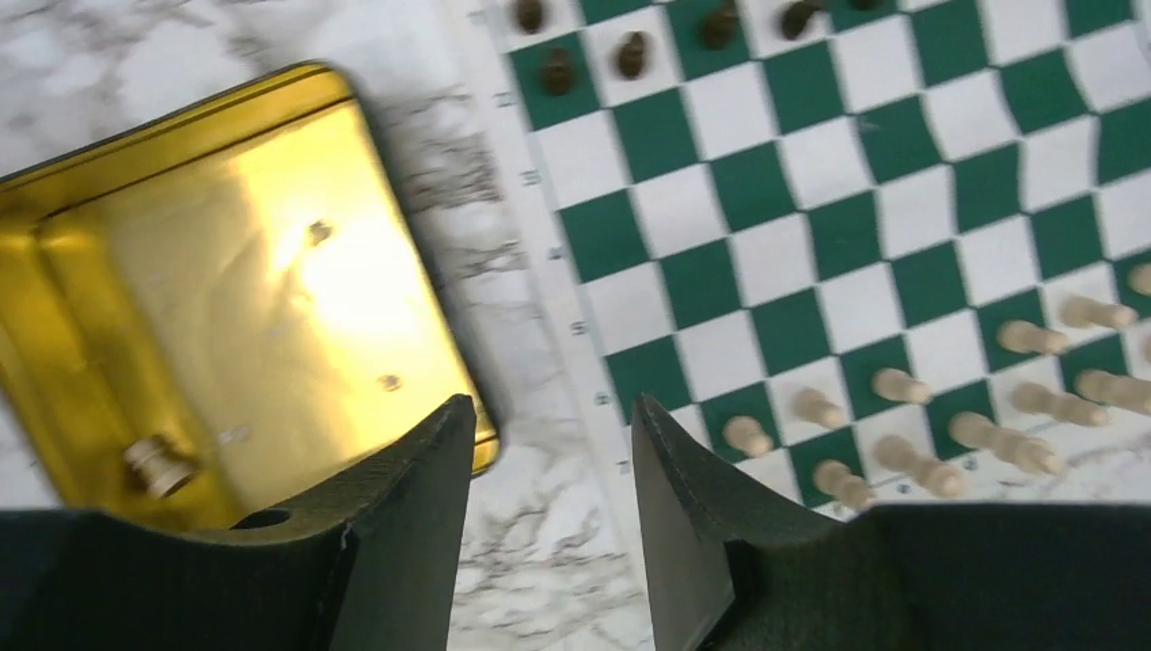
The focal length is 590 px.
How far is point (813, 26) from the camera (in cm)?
27.2
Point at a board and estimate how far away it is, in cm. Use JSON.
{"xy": [840, 195], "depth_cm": 28.2}
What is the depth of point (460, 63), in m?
0.27
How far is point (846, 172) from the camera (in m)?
0.28
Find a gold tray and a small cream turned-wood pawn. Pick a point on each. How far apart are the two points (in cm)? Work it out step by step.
Gold tray: at (225, 332), depth ≈ 27.2 cm
Small cream turned-wood pawn: at (937, 475), depth ≈ 25.9 cm
Difference in the image plane ≈ 32.9 cm
Depth difference = 27.2 - 25.9 = 1.3 cm
Total distance = sqrt(difference in the image plane^2 + depth difference^2) = sqrt(32.9^2 + 1.3^2) = 32.9 cm
